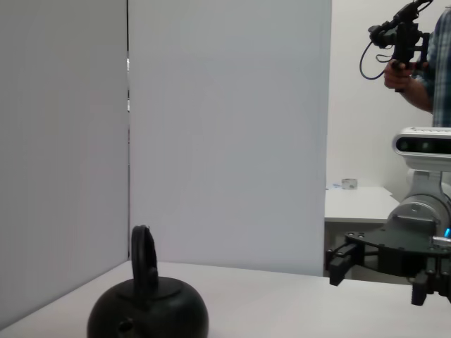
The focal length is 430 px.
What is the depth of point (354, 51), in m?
2.843
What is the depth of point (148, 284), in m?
0.457
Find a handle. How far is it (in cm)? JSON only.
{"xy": [143, 244], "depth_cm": 44.5}
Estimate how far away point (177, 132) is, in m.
0.850
